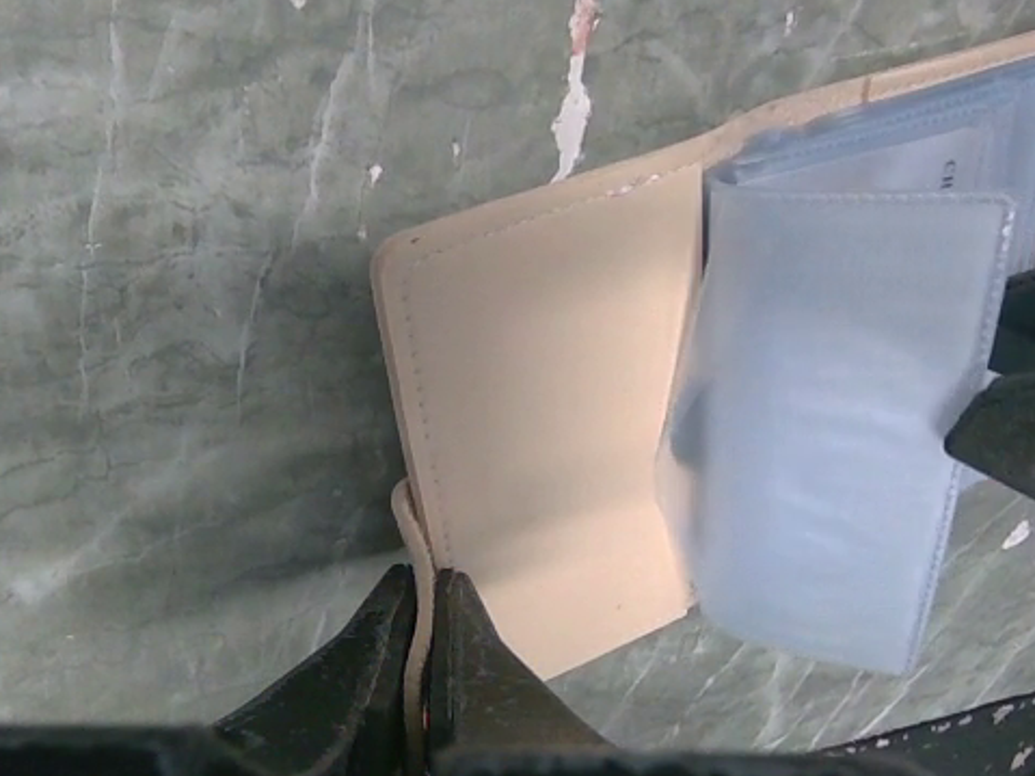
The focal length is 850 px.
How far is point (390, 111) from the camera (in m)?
0.12
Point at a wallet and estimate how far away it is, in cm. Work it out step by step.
Position in the image: (688, 366)
Opposite edges: (739, 115), (789, 651)
Size in pixels = √((789 − 739)² + (651 − 115)²) = 538 px
Real size ≈ 10.0 cm
Depth = focal length × real size / size in pixels = 850 × 10.0 / 538 = 15.8 cm
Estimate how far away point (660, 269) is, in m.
0.14
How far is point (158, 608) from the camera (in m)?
0.15
